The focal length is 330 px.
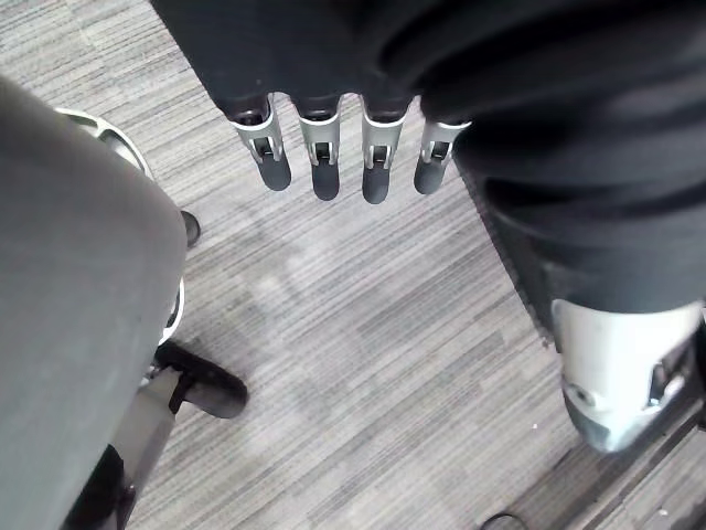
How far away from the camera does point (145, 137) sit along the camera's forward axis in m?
0.52

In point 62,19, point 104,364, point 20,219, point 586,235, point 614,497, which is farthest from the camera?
point 614,497

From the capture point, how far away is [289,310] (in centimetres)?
58.5

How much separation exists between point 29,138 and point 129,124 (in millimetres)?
504

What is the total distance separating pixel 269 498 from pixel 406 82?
686mm

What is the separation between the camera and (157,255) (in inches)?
6.56

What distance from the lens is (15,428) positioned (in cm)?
10.7

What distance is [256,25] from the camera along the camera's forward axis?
0.07 meters

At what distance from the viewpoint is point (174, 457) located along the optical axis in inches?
21.45

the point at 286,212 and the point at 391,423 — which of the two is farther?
the point at 391,423

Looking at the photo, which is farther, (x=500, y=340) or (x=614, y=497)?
(x=614, y=497)

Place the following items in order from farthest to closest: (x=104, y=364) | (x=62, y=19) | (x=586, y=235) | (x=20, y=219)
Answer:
(x=62, y=19) > (x=104, y=364) > (x=20, y=219) > (x=586, y=235)

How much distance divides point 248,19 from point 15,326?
0.12 m

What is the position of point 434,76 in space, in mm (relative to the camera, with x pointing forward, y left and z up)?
(63, -13, 37)

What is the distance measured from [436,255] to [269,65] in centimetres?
58.9

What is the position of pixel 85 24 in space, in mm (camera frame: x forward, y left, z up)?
(493, 412, 370)

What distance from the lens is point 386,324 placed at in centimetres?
62.5

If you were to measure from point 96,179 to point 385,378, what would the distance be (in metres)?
0.56

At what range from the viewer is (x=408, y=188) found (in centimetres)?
62.6

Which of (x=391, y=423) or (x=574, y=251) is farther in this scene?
(x=391, y=423)

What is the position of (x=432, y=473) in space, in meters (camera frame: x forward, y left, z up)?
(0.649, -0.134, -0.382)

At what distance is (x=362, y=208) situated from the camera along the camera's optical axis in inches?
23.96

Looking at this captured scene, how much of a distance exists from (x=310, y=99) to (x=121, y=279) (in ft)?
0.37
